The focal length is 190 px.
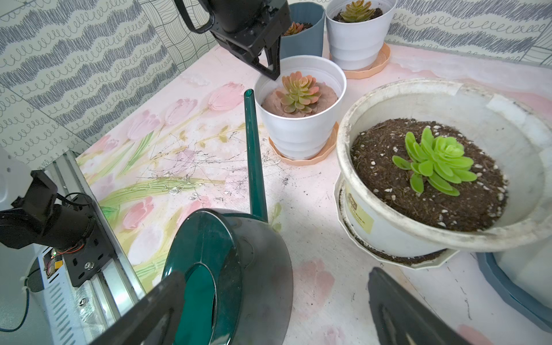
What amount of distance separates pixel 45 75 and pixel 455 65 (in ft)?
3.028

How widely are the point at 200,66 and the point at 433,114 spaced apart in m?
0.648

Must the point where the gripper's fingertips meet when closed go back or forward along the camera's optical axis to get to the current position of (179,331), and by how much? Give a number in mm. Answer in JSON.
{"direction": "forward", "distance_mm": 46}

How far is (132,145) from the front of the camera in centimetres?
50.0

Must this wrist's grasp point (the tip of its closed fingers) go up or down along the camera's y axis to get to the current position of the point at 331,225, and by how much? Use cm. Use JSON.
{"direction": "down", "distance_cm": 3.0}

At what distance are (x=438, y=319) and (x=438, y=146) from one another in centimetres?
16.0

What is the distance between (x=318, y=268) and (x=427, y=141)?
0.640 feet

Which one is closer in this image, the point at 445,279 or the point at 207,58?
the point at 445,279

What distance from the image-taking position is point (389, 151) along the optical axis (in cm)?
21.3

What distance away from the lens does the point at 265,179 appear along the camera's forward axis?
1.176ft

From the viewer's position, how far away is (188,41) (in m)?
0.663

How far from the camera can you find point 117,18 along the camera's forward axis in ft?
1.672

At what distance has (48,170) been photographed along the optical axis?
51.9 centimetres

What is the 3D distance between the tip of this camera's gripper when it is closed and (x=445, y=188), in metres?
0.171

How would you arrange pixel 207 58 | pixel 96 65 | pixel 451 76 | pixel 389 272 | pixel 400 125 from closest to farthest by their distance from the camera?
pixel 400 125 < pixel 389 272 < pixel 451 76 < pixel 96 65 < pixel 207 58

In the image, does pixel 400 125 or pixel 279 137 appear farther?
pixel 279 137

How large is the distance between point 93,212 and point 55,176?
222mm

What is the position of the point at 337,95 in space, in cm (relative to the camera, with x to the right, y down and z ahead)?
(9.6, -10.2, 28.8)

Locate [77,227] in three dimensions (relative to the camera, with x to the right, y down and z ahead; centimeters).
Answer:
(-35.7, 10.0, 35.2)

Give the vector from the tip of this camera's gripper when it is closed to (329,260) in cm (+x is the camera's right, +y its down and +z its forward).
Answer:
(7.7, 6.9, 17.5)

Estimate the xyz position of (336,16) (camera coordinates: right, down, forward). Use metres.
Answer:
(0.133, -0.299, 0.407)

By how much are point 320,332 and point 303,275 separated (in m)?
0.061

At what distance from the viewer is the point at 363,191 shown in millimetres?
160

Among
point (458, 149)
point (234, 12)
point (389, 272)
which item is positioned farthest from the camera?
point (389, 272)

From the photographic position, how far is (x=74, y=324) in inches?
11.65

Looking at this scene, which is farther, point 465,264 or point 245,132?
point 245,132

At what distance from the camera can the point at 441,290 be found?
9.03 inches
